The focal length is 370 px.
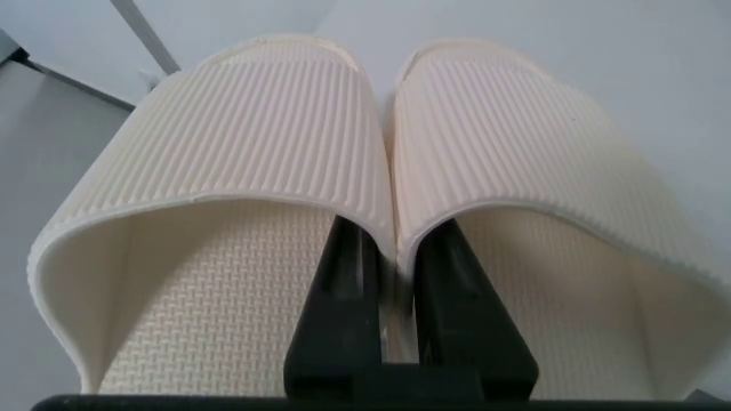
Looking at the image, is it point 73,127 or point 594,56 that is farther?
point 73,127

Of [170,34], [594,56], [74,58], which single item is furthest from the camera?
[74,58]

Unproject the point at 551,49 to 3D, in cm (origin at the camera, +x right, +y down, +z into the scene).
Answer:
(14.3, -11.8, 28.5)

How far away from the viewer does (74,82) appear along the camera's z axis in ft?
4.820

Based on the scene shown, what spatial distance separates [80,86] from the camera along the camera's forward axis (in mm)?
1473

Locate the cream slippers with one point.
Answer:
[274,148]

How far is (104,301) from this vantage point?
131 mm

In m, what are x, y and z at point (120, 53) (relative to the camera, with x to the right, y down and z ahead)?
(-0.662, -0.413, 1.021)

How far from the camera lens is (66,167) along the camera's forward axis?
137.6 centimetres

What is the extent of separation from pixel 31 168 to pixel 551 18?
1759mm

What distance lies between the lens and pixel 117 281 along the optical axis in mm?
132

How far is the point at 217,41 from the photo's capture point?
74.9cm

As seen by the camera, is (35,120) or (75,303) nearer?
(75,303)

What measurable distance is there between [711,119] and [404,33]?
0.225 meters

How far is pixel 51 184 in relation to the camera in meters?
1.356

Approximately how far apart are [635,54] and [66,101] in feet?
6.079

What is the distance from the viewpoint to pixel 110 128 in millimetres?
1408

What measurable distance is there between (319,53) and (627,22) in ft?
0.862
